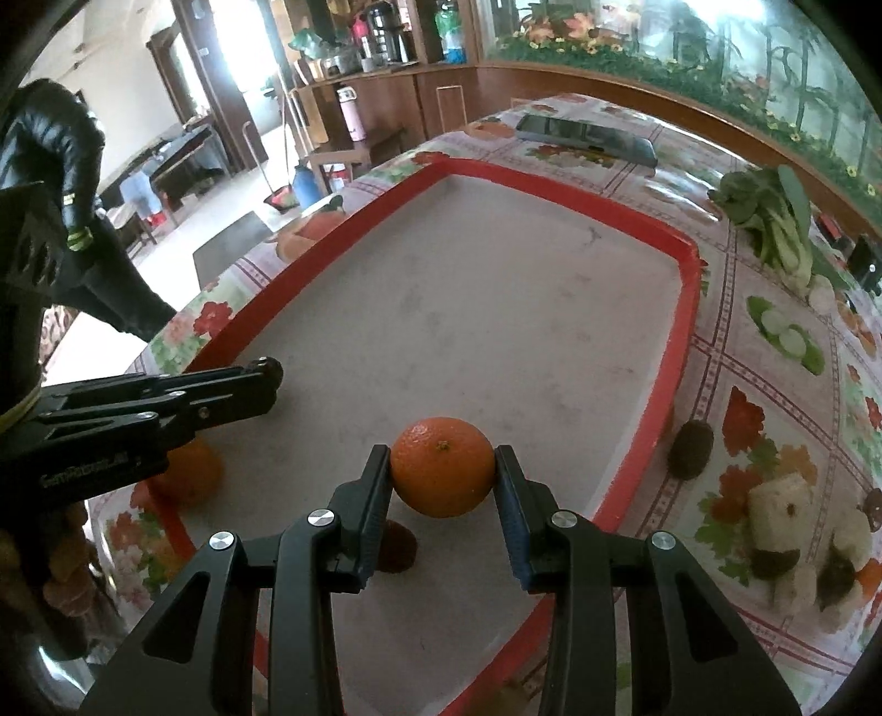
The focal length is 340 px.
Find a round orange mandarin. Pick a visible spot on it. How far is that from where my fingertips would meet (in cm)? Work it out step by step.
Where the fingertips would meet: at (440, 461), depth ≈ 12.9 cm
Round orange mandarin: at (442, 474), depth ≈ 10.1 cm
Ahead = object depth - fingertip depth = 10.1 - 12.9 = -2.8 cm
Right of the fingertips ≈ 0.0 cm
Down from the fingertips ≈ -0.4 cm
Straight-line distance = √(ahead² + right² + down²) = √((-2.8)² + 0.0² + (-0.4)²) = 2.8 cm
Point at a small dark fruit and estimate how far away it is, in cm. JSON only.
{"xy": [397, 546], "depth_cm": 10.9}
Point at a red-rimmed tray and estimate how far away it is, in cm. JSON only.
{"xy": [687, 287], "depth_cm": 14.6}
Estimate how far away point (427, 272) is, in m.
0.200
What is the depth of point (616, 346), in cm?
15.5
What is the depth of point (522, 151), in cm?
29.0
